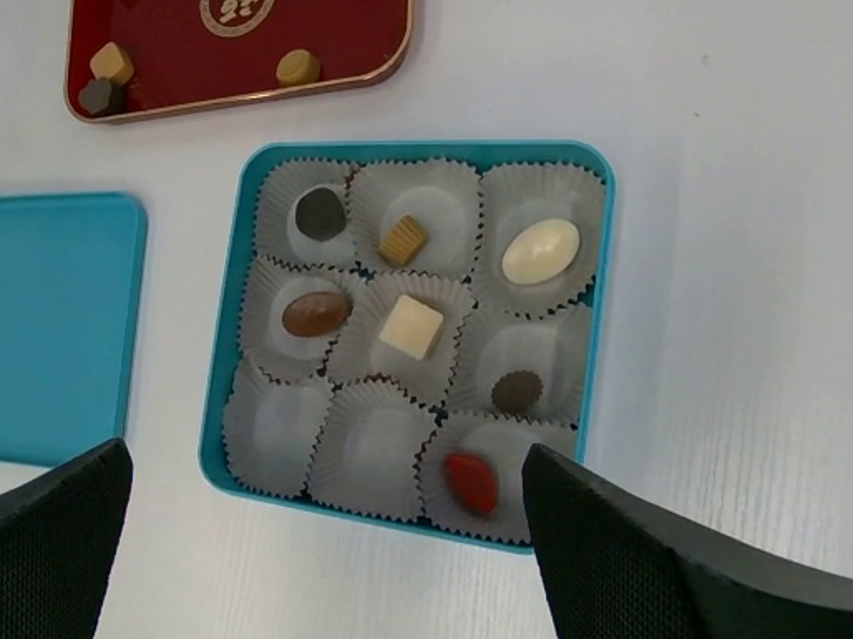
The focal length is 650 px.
Horizontally in the photo, is the path from the teal tray located at (483, 153) to the red tray located at (206, 40) to the right or to the left? left
Which way in the image, up or down, should the robot move the teal tray located at (483, 153) to put it at the red tray located at (206, 40)? up
